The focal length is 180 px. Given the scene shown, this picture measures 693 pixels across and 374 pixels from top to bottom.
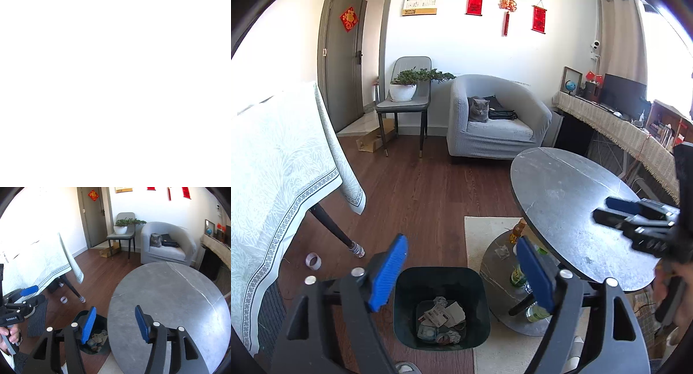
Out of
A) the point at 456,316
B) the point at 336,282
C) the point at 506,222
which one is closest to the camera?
the point at 336,282

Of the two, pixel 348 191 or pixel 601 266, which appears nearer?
pixel 601 266

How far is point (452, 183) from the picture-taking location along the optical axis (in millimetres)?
1165

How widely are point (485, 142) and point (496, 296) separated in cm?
94.2

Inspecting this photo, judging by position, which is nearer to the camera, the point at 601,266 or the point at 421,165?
the point at 601,266

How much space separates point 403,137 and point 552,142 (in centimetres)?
151.2

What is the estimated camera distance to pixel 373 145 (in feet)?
4.572

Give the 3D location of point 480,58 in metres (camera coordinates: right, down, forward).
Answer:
(0.184, -1.206, 1.274)

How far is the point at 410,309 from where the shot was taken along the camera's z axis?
1.612ft

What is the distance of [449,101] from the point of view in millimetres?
1527

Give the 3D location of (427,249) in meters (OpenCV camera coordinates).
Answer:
(-0.152, 0.270, 0.774)

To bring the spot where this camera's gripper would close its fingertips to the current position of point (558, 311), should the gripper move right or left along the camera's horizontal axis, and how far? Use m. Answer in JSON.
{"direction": "right", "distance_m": 0.038}

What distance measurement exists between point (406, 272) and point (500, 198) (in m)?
0.800

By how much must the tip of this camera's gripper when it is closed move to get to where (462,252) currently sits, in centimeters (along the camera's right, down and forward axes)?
(1.3, 24.9, 64.5)

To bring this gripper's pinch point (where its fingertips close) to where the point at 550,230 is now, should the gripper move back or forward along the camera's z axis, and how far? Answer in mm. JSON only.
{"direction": "forward", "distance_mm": 115}

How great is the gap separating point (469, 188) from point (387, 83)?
128.7cm

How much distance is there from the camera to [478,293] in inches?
16.62

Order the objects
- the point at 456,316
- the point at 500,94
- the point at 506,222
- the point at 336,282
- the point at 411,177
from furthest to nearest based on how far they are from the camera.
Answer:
the point at 500,94, the point at 411,177, the point at 506,222, the point at 456,316, the point at 336,282

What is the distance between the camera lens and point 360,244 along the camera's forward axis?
0.732 m

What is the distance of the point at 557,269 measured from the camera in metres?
0.073

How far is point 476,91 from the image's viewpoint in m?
1.348

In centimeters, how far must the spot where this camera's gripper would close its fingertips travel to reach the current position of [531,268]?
6.2

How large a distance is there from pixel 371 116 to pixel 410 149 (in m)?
1.381

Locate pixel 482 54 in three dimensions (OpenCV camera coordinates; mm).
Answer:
(200, -1240, 1247)

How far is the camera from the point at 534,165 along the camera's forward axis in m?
0.399

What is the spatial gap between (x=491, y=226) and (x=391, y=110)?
40.90 inches
